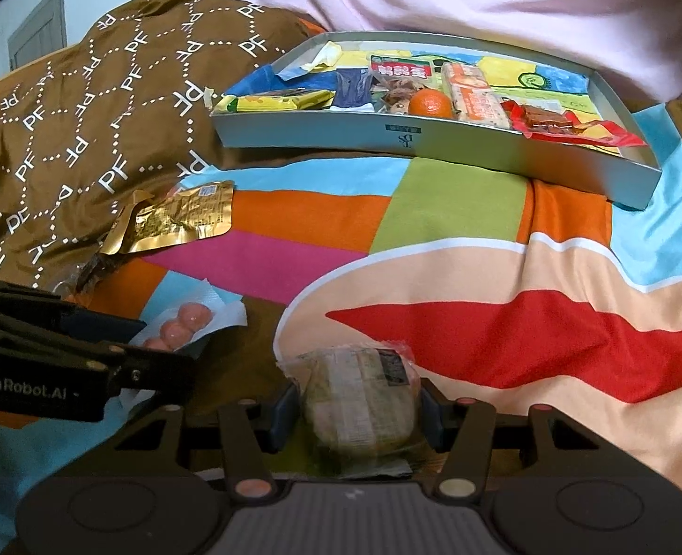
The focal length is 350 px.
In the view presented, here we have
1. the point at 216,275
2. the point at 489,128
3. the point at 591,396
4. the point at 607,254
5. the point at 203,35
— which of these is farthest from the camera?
the point at 203,35

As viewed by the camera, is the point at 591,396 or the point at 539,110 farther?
the point at 539,110

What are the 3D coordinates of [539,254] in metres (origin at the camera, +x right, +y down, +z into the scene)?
(0.108, -0.014, 0.168)

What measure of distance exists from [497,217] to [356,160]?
10.5cm

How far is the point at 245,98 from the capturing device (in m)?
0.240

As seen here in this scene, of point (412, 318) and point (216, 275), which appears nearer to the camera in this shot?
point (412, 318)

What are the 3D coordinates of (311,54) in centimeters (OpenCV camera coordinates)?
(-3.9, -27.9, 37.1)

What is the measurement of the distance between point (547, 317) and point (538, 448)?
0.349 feet

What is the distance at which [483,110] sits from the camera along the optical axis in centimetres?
20.7

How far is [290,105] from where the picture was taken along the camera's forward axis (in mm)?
235

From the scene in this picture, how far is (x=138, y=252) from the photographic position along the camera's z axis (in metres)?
0.231

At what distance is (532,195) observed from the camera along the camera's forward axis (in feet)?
0.637

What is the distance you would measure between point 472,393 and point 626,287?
113 mm

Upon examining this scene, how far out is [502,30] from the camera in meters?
0.302

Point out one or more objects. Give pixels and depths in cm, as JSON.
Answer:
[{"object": "soft wrapped cake", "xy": [360, 399], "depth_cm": 11.9}, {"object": "grey tray", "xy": [306, 139], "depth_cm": 24.9}]

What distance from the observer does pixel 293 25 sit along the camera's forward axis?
0.349 meters

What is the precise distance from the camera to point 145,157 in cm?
26.7

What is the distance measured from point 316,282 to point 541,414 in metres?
0.145
